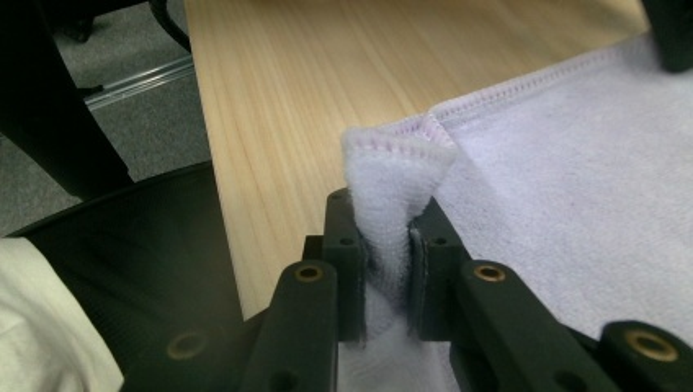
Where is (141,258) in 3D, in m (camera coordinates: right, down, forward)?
(-0.133, 0.041, 0.229)

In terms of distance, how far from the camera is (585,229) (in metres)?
0.104

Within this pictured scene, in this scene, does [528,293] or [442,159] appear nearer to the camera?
[528,293]

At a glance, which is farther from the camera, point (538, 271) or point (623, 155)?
point (623, 155)

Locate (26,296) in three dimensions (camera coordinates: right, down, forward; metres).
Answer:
(-0.168, 0.053, 0.186)

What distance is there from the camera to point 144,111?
46.25 inches

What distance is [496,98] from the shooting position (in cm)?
13.3

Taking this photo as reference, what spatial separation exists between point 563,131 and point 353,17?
11.6 centimetres

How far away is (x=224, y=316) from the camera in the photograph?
21.1 centimetres

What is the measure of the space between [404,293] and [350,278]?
19 mm

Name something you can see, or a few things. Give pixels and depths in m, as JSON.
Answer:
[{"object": "towel", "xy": [589, 164], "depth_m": 0.122}]

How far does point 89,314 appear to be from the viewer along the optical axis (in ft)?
0.635

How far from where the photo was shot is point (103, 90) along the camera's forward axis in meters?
1.250

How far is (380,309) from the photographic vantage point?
0.090m

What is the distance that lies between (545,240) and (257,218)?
3.81 inches

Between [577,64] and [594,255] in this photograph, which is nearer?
[594,255]

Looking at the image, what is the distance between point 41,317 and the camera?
0.178m

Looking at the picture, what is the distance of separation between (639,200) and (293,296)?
0.108 meters
